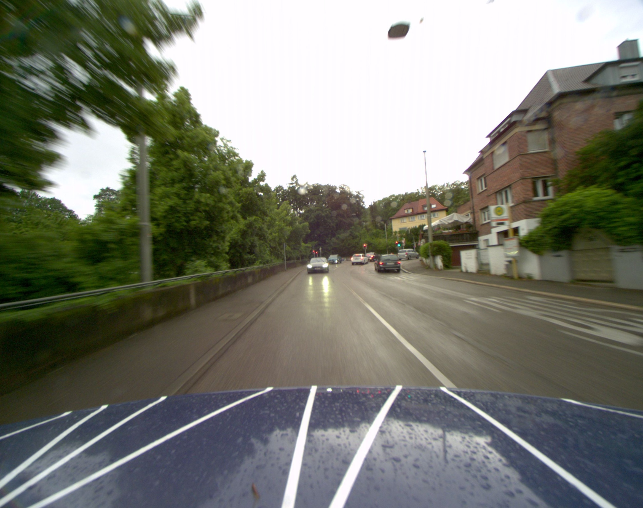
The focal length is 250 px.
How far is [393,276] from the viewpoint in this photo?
17.7 meters

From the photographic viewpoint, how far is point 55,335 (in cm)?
328

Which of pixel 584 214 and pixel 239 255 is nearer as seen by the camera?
pixel 584 214

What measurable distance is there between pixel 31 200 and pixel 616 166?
63.0 ft

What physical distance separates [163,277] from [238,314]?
5214mm

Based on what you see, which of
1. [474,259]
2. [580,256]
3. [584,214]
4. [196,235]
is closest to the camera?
[584,214]

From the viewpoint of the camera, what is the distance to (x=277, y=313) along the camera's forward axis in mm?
7438

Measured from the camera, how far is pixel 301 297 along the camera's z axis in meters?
10.2

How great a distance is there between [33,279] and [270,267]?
15759 millimetres

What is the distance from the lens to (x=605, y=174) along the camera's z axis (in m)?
12.1

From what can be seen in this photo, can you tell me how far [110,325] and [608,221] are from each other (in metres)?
12.7

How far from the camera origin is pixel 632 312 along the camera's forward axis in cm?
589

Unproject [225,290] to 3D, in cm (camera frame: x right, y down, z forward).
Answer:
(-379, 142, 968)

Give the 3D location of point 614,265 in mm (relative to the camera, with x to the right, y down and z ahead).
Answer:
(8817, 371, 7813)

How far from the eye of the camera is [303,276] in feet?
66.6

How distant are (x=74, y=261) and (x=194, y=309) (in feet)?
9.63

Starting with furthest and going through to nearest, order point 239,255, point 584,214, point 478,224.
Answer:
point 478,224
point 239,255
point 584,214

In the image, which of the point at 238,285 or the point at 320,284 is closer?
the point at 238,285

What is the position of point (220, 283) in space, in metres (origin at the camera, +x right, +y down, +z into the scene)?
(-3.81, 1.11, 9.29)

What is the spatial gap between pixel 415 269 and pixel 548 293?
40.8 feet

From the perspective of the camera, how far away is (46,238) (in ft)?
18.3

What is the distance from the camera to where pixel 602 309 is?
6.39 m

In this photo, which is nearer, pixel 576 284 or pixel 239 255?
pixel 576 284
